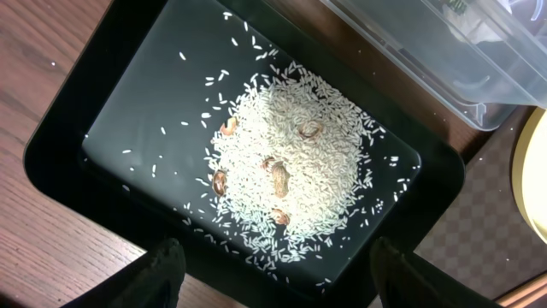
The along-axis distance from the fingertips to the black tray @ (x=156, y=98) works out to 14.1 centimeters.
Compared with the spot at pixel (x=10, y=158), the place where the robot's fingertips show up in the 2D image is lower.
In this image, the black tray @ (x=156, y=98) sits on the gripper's left.
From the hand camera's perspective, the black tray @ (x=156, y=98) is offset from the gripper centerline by 1.6 centimeters up.
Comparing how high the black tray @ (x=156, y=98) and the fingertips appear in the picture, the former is higher.
